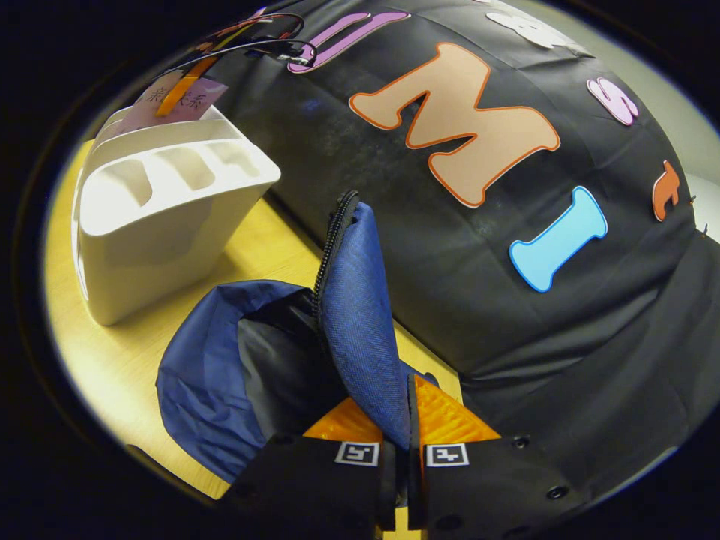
How far is the spot at (409, 244) from me, looking through this camera?
a: 90.5 cm
b: 31.2 cm
c: 53.1 cm
d: 154.3 cm
Answer: c: 53.1 cm
distance camera the spot at (408, 400)
a: 9.9 cm
b: 17.0 cm
Answer: a: 9.9 cm
how far between the spot at (472, 441) and the spot at (408, 400)
a: 4.2 cm
b: 7.7 cm
Answer: a: 4.2 cm
